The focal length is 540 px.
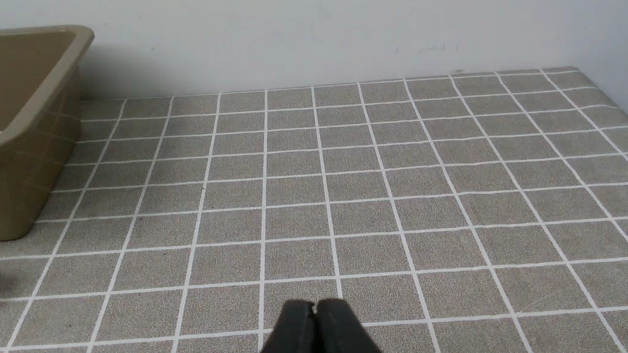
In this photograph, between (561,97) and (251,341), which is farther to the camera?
(561,97)

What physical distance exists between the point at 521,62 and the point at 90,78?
1.454 feet

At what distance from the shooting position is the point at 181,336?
1.009 feet

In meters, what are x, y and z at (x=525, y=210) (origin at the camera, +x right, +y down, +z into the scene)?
(0.148, 0.024, 0.389)

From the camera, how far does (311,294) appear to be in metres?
0.330

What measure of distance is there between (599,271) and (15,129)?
366 millimetres

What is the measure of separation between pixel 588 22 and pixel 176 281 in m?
0.472

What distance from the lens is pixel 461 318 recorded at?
1.015 ft

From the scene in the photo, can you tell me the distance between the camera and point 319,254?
0.359 metres

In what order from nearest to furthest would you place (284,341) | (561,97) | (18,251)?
(284,341) → (18,251) → (561,97)

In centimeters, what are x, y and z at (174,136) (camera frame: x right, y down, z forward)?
(-13.0, -3.7, 50.4)

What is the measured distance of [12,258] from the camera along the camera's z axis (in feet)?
1.221

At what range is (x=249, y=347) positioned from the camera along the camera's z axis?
29.9cm

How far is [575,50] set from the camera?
576 millimetres

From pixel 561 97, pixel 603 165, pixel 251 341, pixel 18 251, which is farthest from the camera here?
pixel 561 97

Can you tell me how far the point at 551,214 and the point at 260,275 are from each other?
20.5 centimetres

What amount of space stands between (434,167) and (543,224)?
0.096 m

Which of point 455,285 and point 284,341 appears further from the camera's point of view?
point 455,285

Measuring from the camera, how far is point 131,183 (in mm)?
443

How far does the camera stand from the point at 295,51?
21.74 inches

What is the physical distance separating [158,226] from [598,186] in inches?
12.69

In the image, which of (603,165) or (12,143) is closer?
(12,143)

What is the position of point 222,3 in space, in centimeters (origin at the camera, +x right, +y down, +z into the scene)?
(-8.5, -16.2, 51.7)
